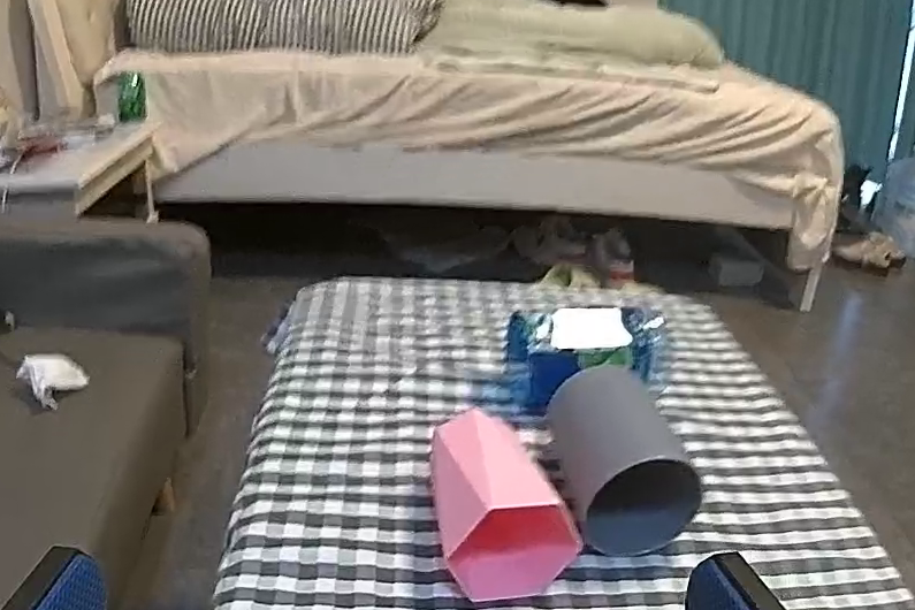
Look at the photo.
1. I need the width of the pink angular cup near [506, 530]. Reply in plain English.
About 5.9 cm.
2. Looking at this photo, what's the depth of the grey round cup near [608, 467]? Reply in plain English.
Roughly 33.9 cm from the viewpoint.
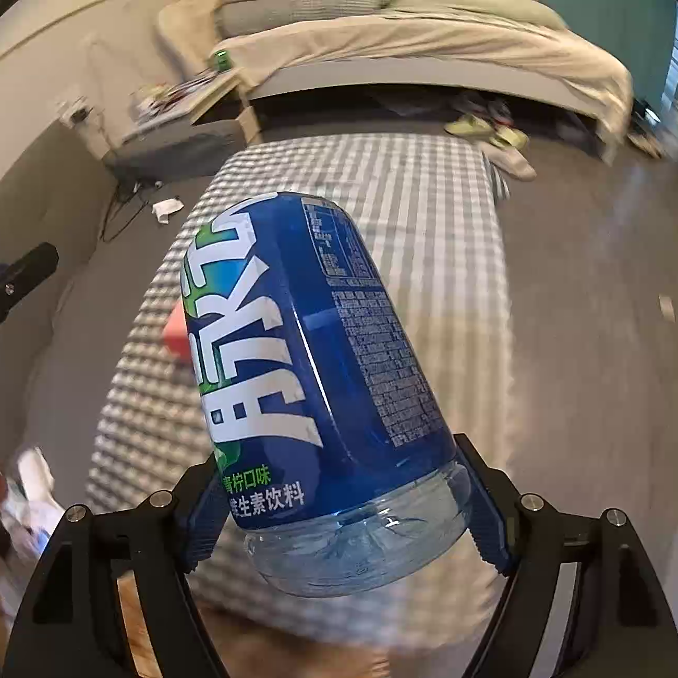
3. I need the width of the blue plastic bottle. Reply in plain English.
About 6.4 cm.
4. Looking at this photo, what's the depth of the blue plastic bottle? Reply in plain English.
Roughly 7.4 cm from the viewpoint.
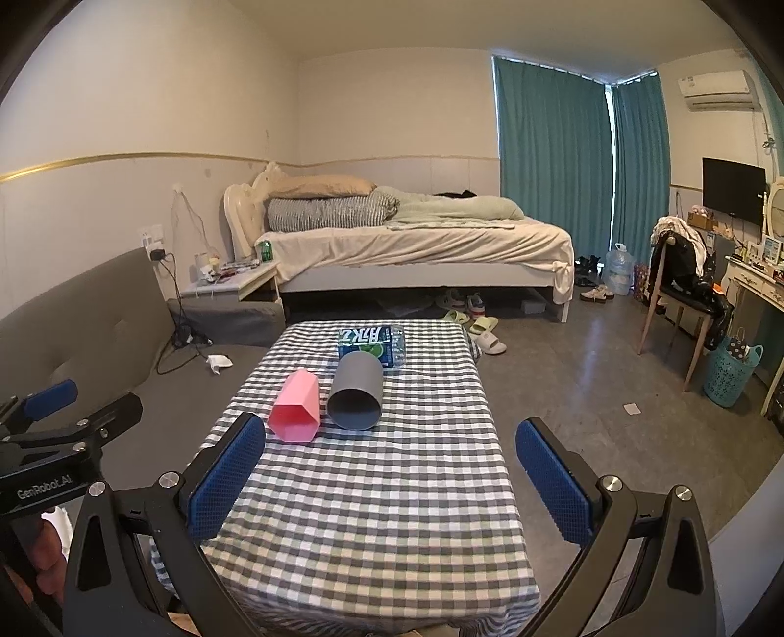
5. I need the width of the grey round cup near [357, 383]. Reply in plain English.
About 6.5 cm.
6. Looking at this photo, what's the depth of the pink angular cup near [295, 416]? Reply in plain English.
Roughly 34.5 cm from the viewpoint.
